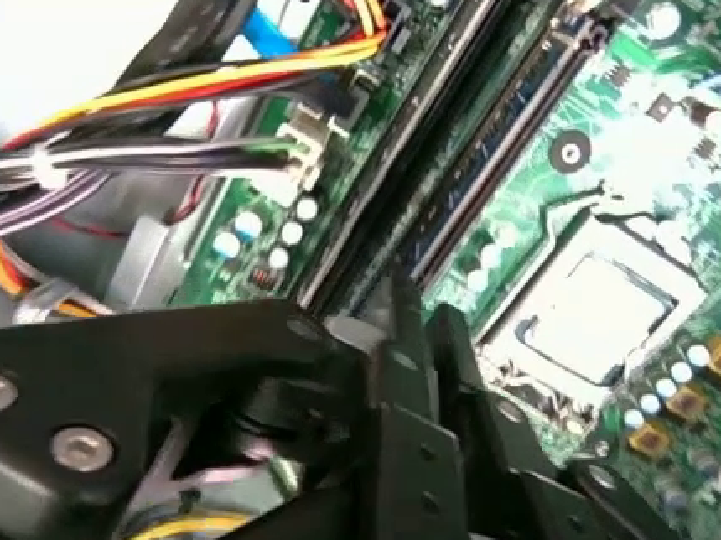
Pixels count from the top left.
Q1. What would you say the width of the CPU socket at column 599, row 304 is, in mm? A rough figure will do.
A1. approximately 56 mm

